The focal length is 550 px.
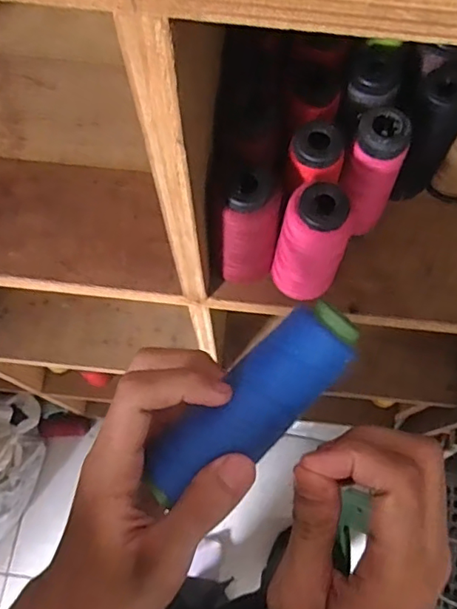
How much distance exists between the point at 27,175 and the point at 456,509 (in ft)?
1.95

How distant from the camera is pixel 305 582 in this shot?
0.711 ft

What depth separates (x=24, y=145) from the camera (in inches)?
18.14

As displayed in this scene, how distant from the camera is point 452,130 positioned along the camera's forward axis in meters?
0.38

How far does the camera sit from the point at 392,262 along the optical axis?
42.0 centimetres

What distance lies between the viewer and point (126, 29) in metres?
0.17

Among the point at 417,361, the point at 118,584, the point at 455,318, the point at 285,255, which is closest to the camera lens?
the point at 118,584

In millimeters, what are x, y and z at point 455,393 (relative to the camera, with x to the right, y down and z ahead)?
(298, 117, 709)

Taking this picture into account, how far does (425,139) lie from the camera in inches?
14.28

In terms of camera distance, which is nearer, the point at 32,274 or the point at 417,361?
the point at 32,274

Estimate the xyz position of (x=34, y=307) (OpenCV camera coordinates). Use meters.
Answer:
(-0.258, 0.003, 0.739)

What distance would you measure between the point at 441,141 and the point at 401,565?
11.57 inches

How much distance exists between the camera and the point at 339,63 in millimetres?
355

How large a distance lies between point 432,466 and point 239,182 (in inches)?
7.51

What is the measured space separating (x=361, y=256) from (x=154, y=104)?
0.25 meters

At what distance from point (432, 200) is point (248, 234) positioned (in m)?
0.18

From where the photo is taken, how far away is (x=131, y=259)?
1.417 feet

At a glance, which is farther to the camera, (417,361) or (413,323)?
(417,361)

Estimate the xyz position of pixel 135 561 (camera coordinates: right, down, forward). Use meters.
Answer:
(-0.038, 0.105, 0.225)

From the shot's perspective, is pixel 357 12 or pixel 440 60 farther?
pixel 440 60

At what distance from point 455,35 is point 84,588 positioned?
0.25 m

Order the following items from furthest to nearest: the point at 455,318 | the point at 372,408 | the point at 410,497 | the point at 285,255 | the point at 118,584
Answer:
1. the point at 372,408
2. the point at 455,318
3. the point at 285,255
4. the point at 118,584
5. the point at 410,497

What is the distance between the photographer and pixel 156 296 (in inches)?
16.87
